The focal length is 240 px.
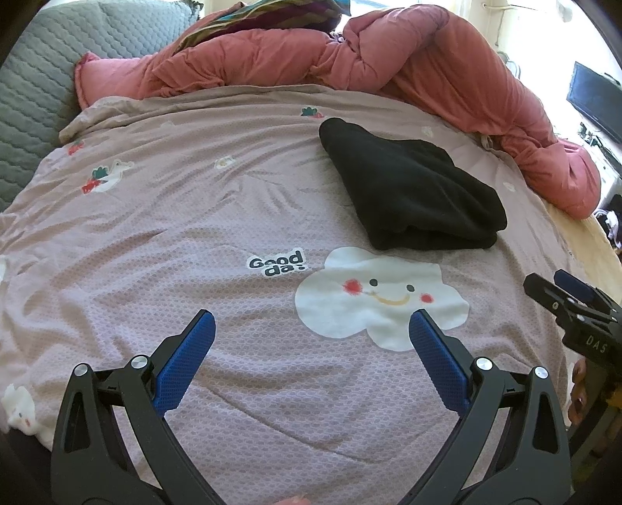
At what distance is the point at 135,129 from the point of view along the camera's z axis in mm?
374

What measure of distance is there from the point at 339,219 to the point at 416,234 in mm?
82

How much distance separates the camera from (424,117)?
1.704ft

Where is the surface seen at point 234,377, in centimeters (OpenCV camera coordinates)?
(-4.8, 8.2, 13.1)

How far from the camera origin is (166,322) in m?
0.146

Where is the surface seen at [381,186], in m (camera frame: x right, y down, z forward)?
(0.065, -0.057, 0.210)

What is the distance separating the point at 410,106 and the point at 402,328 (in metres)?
0.602

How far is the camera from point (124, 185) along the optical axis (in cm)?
25.6

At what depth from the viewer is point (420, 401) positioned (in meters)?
0.127

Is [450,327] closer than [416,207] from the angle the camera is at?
Yes

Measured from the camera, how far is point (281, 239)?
0.220 meters

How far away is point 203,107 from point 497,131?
776mm

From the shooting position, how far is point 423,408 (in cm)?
12.3

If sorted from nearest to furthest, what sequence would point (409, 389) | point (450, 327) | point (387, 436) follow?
point (387, 436), point (409, 389), point (450, 327)

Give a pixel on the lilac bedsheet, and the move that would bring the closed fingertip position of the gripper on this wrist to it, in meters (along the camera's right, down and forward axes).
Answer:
(175, 241), offset (-0.130, -0.041, 0.074)

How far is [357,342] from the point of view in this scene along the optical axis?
0.159m

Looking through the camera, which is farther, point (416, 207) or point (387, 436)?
point (416, 207)

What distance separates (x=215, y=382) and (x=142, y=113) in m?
0.617
